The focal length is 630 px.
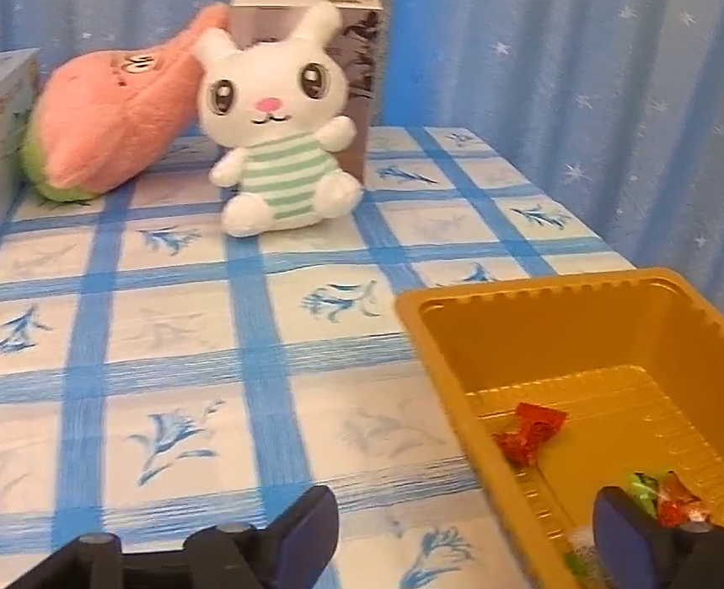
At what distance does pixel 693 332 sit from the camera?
38.3 cm

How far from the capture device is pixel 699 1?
66.2 centimetres

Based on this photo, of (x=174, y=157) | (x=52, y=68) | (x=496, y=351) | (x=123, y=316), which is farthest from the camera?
(x=52, y=68)

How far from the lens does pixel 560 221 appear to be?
0.60 meters

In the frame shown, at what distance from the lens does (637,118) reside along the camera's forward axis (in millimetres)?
778

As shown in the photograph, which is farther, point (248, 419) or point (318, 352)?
point (318, 352)

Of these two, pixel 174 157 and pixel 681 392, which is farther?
pixel 174 157

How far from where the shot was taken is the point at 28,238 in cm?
51.3

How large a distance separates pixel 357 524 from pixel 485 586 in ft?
0.24

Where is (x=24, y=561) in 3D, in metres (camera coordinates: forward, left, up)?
(0.267, 0.177, -0.128)

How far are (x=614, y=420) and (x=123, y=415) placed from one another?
306 mm

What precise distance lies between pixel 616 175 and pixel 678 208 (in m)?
0.15

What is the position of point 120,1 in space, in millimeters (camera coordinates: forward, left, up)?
(723, 329, 383)

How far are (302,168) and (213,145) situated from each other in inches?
9.42

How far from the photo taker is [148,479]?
0.32 metres

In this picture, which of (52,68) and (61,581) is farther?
(52,68)

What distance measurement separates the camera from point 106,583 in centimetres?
7.9

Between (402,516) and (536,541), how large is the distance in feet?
0.32

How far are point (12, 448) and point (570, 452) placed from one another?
0.33 metres

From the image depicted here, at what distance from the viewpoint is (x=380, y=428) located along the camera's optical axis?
36.4 centimetres

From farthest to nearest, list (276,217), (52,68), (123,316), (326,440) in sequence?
(52,68) → (276,217) → (123,316) → (326,440)

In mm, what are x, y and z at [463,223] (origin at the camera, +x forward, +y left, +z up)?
(579, -93, 67)

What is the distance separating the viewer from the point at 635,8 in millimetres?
711
